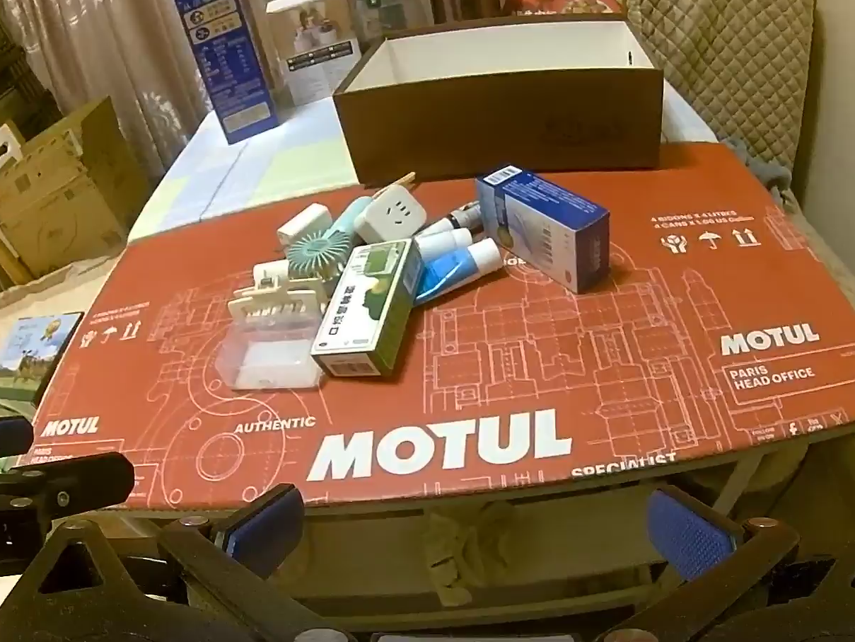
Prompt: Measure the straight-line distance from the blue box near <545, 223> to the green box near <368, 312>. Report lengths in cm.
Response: around 14.8 centimeters

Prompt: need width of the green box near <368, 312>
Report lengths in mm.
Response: around 62 millimeters

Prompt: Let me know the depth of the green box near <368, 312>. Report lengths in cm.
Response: around 37.8 centimeters

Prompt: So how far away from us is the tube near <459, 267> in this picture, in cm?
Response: around 42.2 centimeters

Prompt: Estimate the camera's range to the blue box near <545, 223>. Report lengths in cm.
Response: around 38.8 centimeters

